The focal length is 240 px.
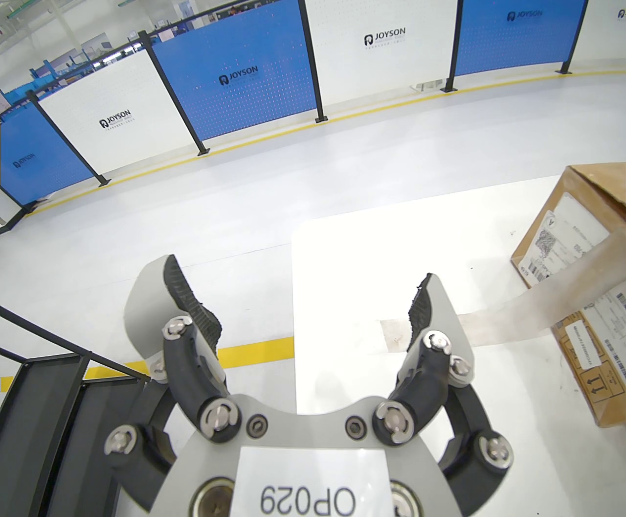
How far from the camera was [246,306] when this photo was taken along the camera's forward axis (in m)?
1.217

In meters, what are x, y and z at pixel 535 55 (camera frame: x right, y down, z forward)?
(2.522, -2.281, 2.183)

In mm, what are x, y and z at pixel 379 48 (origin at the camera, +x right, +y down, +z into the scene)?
(730, -2092, 2144)

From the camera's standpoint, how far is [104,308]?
1.449 meters

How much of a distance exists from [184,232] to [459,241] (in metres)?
1.783

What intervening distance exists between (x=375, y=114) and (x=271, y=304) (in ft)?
7.678

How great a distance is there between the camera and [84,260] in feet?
6.020

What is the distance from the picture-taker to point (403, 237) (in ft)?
1.444

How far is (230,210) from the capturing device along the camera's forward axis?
1.788 metres

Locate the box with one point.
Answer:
(598, 369)

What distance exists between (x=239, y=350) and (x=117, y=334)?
81.0 centimetres

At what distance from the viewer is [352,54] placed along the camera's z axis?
2167mm

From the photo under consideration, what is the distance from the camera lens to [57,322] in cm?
143.4

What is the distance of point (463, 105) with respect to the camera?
2190mm

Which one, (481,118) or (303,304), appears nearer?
(303,304)

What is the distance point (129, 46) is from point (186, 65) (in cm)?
55.2

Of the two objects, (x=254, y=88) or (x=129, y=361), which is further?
(x=254, y=88)

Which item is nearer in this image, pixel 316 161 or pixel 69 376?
pixel 69 376
